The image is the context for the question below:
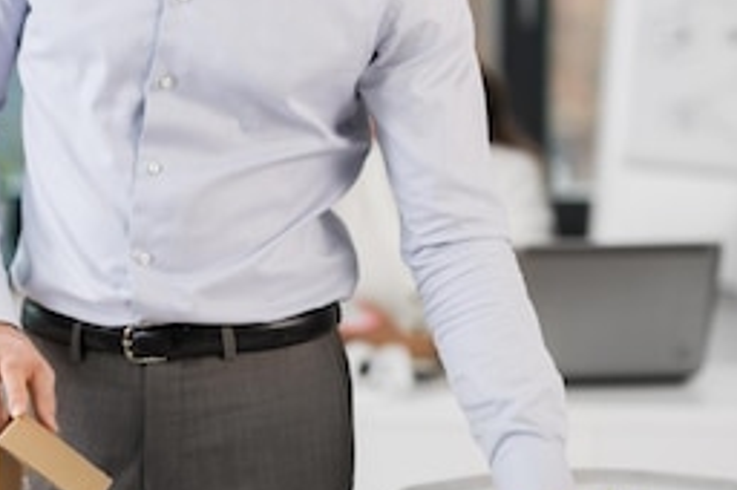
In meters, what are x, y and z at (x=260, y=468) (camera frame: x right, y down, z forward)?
(-0.10, 0.21, 2.53)

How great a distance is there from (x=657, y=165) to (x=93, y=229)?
2.90 m

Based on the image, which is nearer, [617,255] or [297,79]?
[297,79]

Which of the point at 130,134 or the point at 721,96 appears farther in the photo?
the point at 721,96

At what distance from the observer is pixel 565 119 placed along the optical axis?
6119 millimetres

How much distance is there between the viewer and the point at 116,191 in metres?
2.48

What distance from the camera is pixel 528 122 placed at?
6083mm

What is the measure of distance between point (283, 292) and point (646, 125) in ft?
9.25

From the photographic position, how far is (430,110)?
250cm

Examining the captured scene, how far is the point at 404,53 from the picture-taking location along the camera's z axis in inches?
99.3

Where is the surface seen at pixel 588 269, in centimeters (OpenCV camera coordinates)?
(34, 4, 412)

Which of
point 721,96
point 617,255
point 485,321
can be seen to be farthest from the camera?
point 721,96

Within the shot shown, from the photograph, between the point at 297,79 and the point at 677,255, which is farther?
the point at 677,255

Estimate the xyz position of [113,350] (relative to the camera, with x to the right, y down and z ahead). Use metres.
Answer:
(-0.24, 0.10, 2.50)

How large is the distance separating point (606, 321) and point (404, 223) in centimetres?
171

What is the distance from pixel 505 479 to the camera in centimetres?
236

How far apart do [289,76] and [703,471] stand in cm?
180

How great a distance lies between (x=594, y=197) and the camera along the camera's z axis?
18.3 feet

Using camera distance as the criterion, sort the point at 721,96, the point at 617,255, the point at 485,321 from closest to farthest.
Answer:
1. the point at 485,321
2. the point at 617,255
3. the point at 721,96

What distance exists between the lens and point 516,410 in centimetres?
237

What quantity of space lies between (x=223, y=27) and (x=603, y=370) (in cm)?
185

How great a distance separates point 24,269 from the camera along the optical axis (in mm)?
2575

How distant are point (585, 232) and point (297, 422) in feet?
11.9
